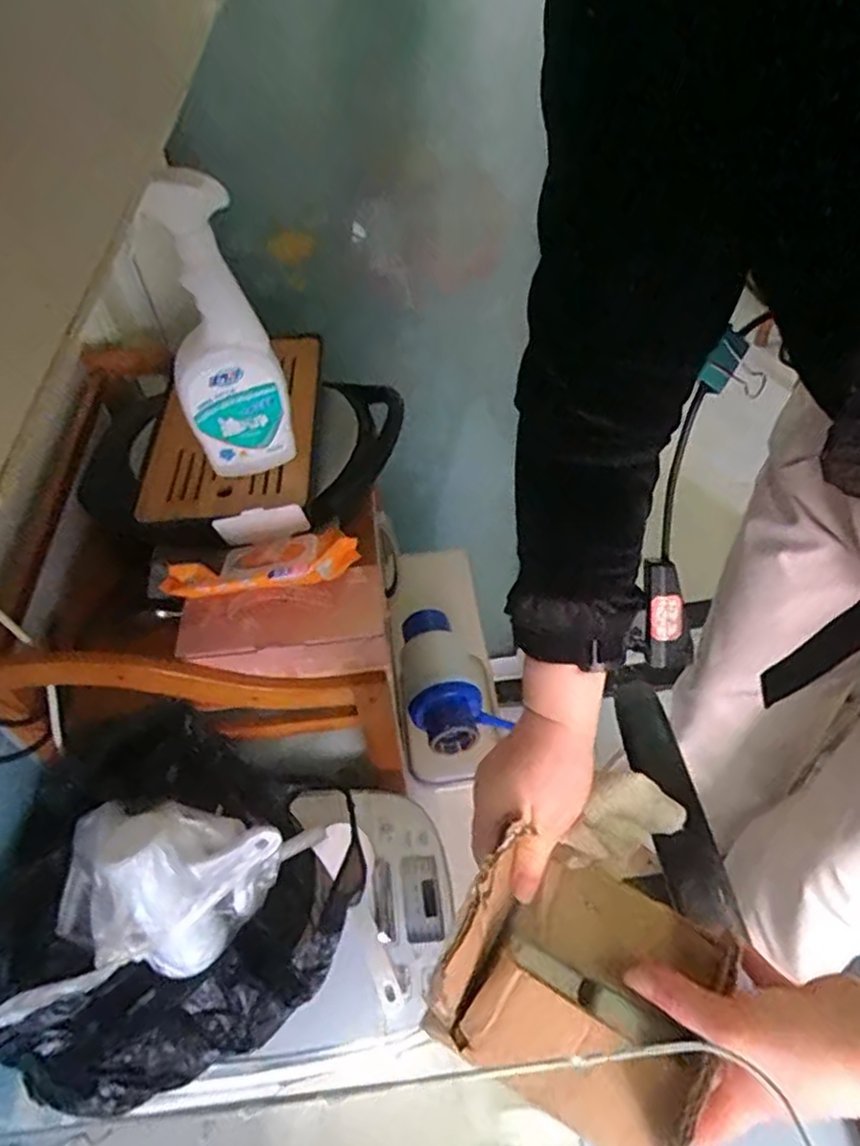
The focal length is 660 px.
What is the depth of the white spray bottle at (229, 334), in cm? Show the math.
Endpoints: (164, 171), (258, 475)
Real size ≈ 29.2 cm
Apparent size = √((258 − 164)² + (475 − 171)²) = 318 px
Distance from the camera = focal length × real size / apparent size = 660 × 29.2 / 318 = 60.6 cm
